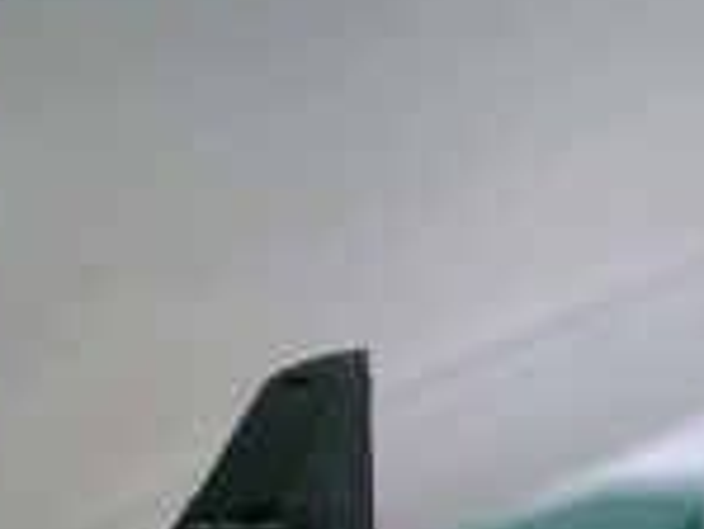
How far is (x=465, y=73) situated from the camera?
19.7 cm

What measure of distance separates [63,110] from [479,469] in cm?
14.4

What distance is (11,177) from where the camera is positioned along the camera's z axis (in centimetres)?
15.8

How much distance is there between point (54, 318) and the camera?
18.1cm

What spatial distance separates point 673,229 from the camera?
0.905 feet

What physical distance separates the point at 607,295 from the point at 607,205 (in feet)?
0.119

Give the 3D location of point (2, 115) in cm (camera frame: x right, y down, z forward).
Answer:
(-4.7, -2.0, 15.1)

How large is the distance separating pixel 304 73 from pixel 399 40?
1.8 cm

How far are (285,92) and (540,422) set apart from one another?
127 mm

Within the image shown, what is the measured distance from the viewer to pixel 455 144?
210 mm

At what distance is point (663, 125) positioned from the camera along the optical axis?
24.0 centimetres

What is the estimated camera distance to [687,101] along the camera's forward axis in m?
0.238

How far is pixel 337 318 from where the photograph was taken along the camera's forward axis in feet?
0.761

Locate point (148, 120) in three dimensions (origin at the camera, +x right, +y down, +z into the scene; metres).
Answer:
(-0.030, -0.022, 0.166)

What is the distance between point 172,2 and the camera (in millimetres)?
154

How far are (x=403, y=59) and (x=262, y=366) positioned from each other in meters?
0.079

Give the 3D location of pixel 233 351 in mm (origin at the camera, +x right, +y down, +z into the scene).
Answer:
(-24, 19, 221)
